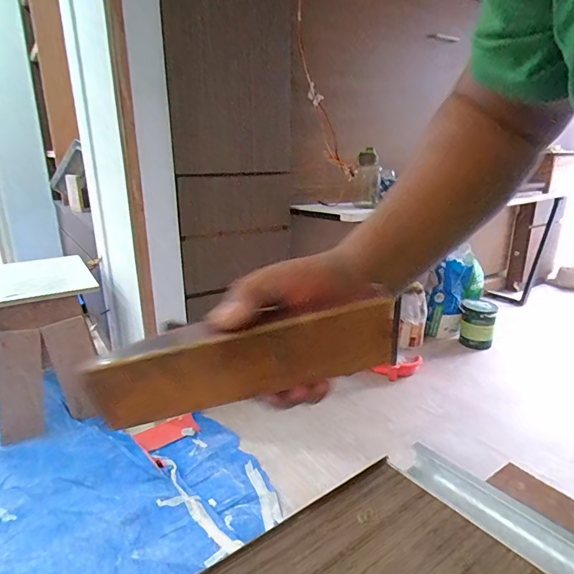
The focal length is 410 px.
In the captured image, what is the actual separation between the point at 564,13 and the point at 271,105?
1.25 m

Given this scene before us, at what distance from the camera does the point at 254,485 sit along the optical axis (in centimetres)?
126.4

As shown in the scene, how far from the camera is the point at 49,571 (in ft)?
3.35

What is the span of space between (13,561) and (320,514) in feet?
4.00

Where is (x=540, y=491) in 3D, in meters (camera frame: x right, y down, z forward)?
(0.179, 0.144, 0.290)

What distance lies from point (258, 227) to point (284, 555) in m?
1.44

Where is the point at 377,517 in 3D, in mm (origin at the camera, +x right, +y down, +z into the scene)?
(54, 137, 243)

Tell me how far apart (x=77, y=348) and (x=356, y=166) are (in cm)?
129.2

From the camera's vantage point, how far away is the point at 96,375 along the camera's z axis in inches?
9.55

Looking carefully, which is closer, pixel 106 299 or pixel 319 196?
pixel 319 196

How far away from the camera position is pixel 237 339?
0.821 feet

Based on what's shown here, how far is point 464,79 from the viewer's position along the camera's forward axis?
0.37 metres

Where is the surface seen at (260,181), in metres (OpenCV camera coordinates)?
(-0.102, -0.406, 1.569)

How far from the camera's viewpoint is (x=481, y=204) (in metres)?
0.35

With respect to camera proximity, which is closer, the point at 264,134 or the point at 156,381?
the point at 156,381

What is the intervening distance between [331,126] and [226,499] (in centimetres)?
145.4

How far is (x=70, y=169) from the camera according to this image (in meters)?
2.53

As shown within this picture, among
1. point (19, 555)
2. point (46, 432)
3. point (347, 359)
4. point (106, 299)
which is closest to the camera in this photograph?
point (347, 359)

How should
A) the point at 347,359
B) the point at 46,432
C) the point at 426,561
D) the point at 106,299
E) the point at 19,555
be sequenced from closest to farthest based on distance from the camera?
the point at 426,561, the point at 347,359, the point at 19,555, the point at 46,432, the point at 106,299

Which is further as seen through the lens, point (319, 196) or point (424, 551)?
point (319, 196)

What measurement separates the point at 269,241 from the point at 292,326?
4.801 feet

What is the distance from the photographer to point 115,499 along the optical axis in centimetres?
120.5

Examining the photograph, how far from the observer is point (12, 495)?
1.23 m
